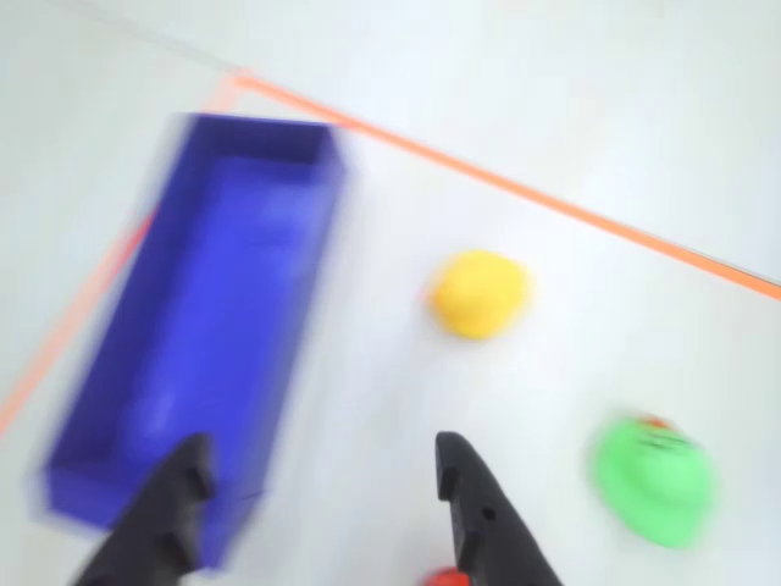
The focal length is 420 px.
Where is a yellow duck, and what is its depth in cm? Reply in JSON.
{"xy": [481, 289], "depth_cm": 26.9}
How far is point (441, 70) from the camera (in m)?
0.386
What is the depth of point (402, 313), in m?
0.293
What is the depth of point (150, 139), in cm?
42.0
